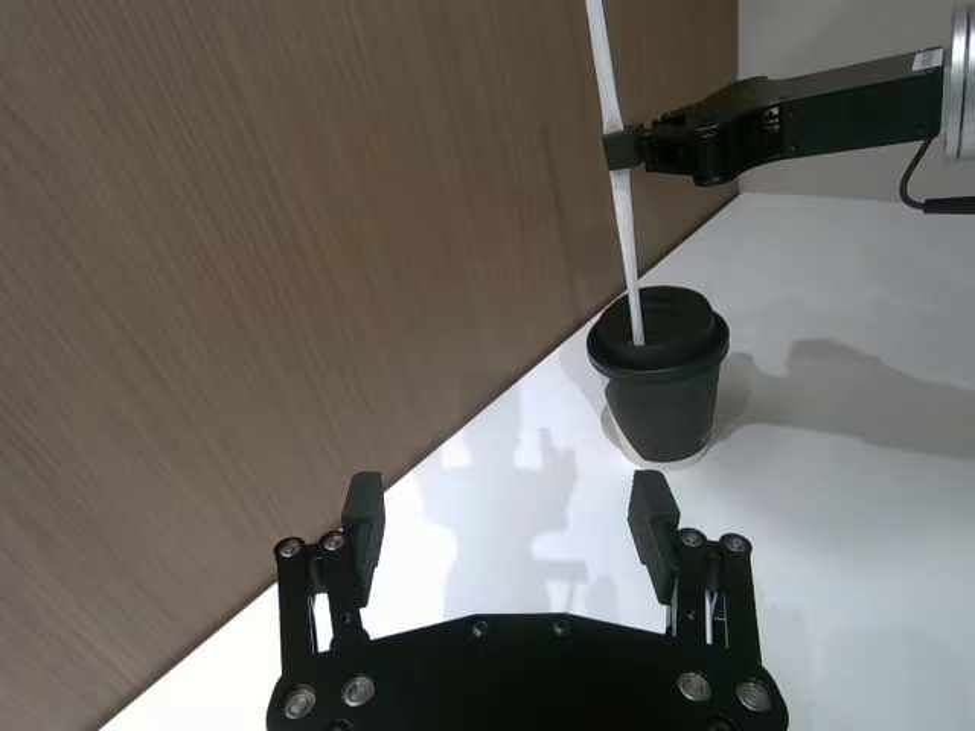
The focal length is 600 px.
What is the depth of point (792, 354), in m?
0.49
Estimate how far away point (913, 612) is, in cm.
30.4
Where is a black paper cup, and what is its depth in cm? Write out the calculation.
Pixel: (661, 389)
Edge pixels: (607, 396), (727, 352)
Apparent size = sqrt((727 - 607)^2 + (396 - 352)^2) = 128 px
True size: about 7.8 cm
Depth = focal length * true size / apparent size = 600 * 7.8 / 128 = 36.6 cm
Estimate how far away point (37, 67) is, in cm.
26.1
